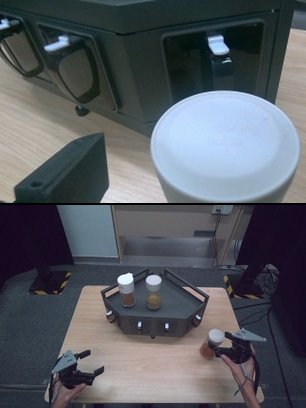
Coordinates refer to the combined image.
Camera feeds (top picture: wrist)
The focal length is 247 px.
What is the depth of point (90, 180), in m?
0.084
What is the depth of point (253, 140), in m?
0.104
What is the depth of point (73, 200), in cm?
7.4
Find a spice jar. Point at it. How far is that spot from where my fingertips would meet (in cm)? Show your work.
Where the fingertips would meet: pixel (209, 141), depth: about 11.2 cm
Spice jar: pixel (225, 178), depth: about 9.4 cm
Forward = object depth - fingertip depth = 9.4 - 11.2 = -1.8 cm
Right of the fingertips: about 0.5 cm
Down from the fingertips: about 1.3 cm
Straight-line distance = sqrt(forward^2 + right^2 + down^2) = sqrt((-1.8)^2 + 0.5^2 + 1.3^2) = 2.3 cm
